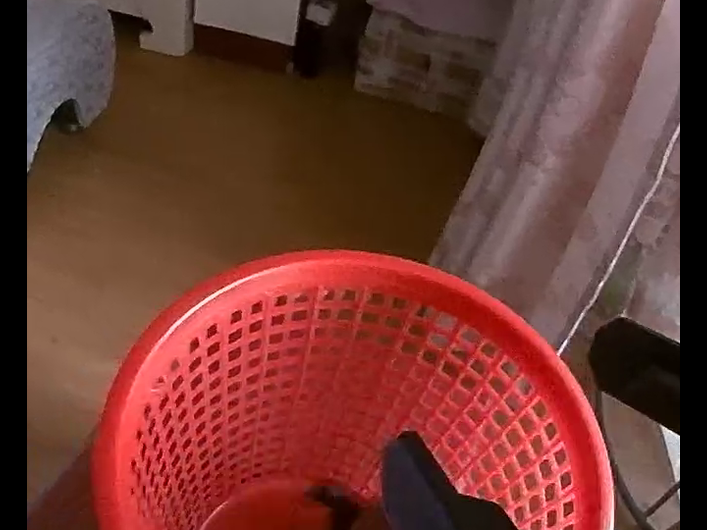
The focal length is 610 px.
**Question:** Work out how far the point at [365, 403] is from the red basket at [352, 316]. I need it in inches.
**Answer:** 2.5 inches

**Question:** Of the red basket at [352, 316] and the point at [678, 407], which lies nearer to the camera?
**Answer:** The point at [678, 407]

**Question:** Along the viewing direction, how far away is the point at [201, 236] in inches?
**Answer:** 41.8 inches

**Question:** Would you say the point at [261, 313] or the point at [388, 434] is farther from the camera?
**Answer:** The point at [388, 434]

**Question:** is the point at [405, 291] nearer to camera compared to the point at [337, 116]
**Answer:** Yes

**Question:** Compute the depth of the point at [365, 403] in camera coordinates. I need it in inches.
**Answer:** 13.2 inches

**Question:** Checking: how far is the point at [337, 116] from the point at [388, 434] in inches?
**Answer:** 46.8 inches

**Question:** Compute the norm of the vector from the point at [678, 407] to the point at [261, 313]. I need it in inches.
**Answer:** 7.8 inches

